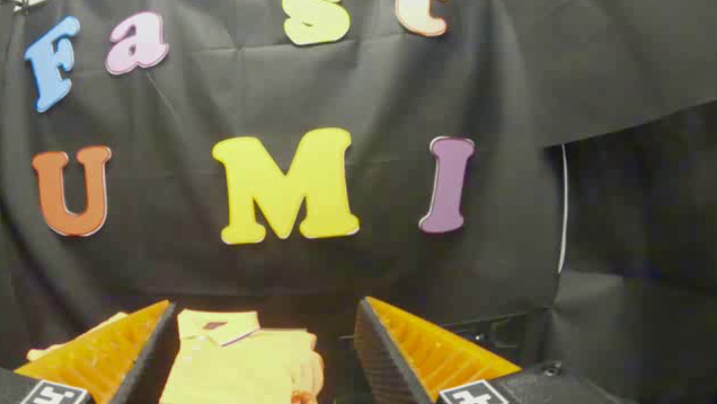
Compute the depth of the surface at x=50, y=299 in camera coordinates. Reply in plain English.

803 millimeters.

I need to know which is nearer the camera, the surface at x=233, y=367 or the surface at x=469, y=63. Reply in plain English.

The surface at x=233, y=367, it seems.

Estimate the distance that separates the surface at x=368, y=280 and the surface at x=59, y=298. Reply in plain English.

I'd say 941 millimeters.

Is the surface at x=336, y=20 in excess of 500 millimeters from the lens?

Yes

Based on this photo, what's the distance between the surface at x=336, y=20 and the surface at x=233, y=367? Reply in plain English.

Just about 931 millimeters.

